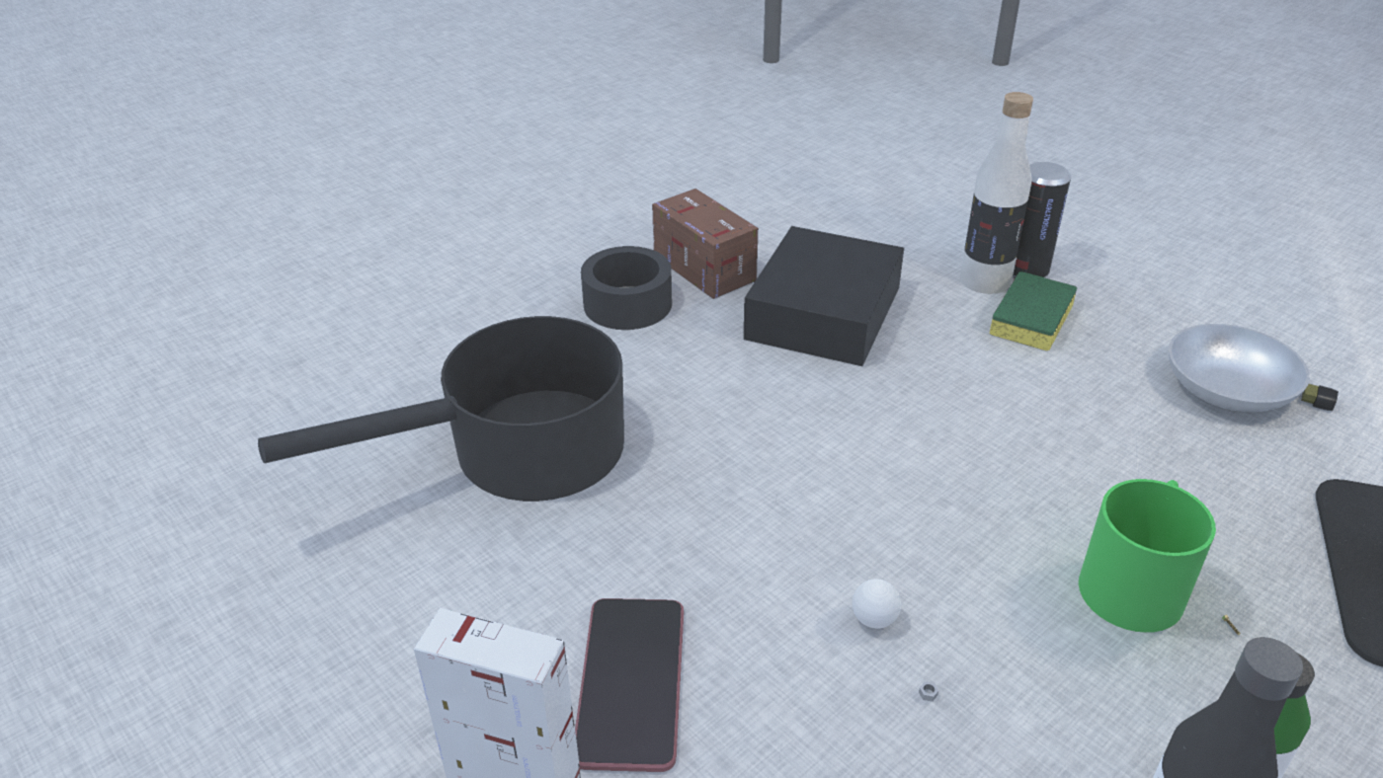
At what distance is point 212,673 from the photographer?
2.920 feet

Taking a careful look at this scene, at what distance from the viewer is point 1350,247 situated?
138.6 centimetres

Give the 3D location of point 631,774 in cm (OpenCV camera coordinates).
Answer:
(-4.4, 28.3, 81.7)

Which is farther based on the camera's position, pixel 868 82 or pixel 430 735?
pixel 868 82

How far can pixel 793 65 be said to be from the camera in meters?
1.848

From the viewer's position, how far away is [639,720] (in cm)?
84.3

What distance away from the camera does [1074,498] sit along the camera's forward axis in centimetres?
104.0

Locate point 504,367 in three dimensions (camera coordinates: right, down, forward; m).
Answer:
(-0.191, -0.022, 1.134)

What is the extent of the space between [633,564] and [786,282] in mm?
399

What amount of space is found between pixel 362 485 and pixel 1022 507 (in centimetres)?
62.1

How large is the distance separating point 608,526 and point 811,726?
27.1cm

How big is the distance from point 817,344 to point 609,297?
23.5 cm

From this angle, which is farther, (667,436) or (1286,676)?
(667,436)

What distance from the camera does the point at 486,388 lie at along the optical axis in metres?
1.131

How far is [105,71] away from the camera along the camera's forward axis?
184.9 cm

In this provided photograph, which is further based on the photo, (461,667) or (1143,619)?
(1143,619)

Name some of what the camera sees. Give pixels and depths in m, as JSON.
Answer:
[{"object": "ball", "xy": [876, 603], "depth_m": 0.897}, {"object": "bottle", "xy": [999, 202], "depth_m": 1.236}]

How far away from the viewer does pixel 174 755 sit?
0.832m
